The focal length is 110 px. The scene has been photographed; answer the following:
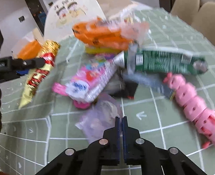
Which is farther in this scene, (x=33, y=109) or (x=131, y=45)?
(x=33, y=109)

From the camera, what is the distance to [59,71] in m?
0.289

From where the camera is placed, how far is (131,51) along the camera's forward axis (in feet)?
0.505

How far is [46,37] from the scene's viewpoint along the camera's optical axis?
0.483 m

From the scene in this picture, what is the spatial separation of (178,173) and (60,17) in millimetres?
646

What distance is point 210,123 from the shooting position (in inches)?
3.08

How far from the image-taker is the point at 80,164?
0.196 feet

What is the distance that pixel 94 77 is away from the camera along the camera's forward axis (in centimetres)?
18.1

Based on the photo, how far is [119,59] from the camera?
0.527 feet

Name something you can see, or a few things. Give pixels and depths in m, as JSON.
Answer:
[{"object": "orange bag", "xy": [102, 36], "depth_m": 0.186}, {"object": "pink packet", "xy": [91, 80], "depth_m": 0.176}, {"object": "pink caterpillar toy", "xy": [201, 108], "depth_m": 0.096}, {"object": "pale purple pouch", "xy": [98, 119], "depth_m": 0.162}, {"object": "green pouch", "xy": [162, 61], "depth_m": 0.147}]

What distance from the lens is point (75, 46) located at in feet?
1.166

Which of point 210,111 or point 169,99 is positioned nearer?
point 210,111

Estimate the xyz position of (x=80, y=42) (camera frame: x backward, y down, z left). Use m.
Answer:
(-0.365, -0.163, 0.099)

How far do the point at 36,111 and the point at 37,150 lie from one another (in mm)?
99

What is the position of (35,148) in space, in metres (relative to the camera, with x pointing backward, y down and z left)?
(-0.162, 0.120, 0.153)

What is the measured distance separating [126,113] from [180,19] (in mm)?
459

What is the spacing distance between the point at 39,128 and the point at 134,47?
0.794 feet

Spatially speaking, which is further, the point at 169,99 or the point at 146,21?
the point at 146,21
